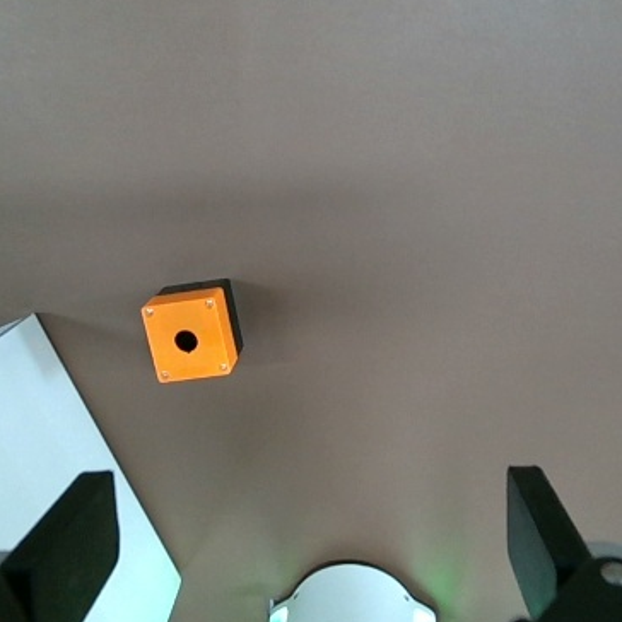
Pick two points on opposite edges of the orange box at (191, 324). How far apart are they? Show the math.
Real size ≈ 9.0 cm
Edge pixels: (186, 285), (199, 379)
Size in pixels = √((199 - 186)² + (379 - 285)²) = 95 px
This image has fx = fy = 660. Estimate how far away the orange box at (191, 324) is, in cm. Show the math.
Depth = focal length × real size / size in pixels = 660 × 9.0 / 95 = 62.5 cm
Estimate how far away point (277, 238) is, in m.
0.657
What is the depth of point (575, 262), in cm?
64.8
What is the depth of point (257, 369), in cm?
69.2
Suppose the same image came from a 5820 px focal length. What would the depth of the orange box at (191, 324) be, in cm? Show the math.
Depth = focal length × real size / size in pixels = 5820 × 9.0 / 95 = 551.4 cm
